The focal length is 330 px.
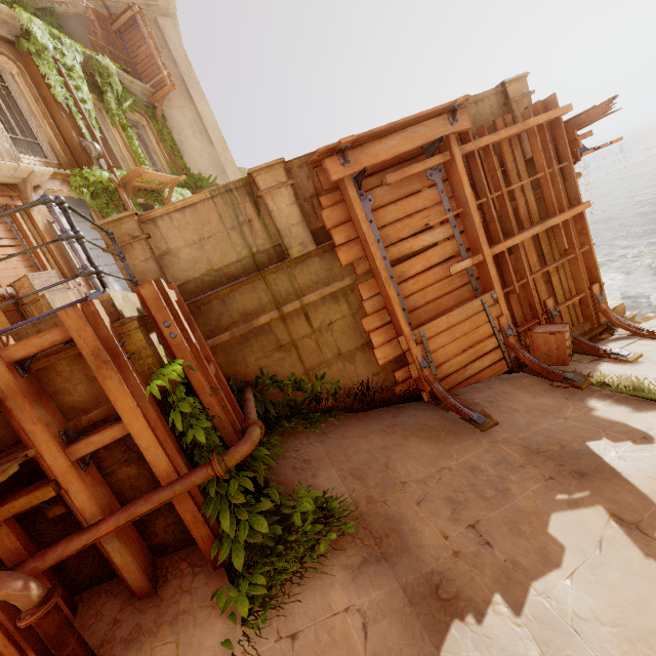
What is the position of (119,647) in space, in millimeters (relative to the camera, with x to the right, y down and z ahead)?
(-1828, 2799, 2875)

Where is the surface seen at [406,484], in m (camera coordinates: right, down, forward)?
(0.97, 1.93, 4.05)

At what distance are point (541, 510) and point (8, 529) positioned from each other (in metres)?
5.01

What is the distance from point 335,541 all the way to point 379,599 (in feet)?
2.32

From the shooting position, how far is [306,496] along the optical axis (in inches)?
155

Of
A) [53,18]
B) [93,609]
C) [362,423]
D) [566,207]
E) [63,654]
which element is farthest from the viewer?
[53,18]

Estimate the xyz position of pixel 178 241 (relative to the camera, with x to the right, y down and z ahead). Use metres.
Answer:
(-2.31, -1.34, 5.07)

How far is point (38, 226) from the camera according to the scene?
8438 mm

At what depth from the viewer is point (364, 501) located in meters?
3.90

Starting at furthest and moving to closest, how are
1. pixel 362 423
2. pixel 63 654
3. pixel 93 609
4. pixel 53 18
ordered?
pixel 53 18 → pixel 362 423 → pixel 93 609 → pixel 63 654

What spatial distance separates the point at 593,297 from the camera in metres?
6.92

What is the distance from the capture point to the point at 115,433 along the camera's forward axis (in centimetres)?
300

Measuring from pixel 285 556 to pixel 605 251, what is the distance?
2880 cm

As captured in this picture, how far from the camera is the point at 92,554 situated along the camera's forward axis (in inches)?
130

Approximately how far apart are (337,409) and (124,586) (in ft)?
11.7

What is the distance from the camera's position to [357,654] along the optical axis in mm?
2549

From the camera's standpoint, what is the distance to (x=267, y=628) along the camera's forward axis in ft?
9.23

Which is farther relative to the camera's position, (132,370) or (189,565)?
(189,565)

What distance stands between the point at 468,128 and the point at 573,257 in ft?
11.6

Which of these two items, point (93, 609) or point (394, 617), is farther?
point (93, 609)

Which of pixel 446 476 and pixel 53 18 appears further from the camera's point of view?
pixel 53 18

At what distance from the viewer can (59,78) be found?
10039mm

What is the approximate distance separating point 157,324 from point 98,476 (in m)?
1.56
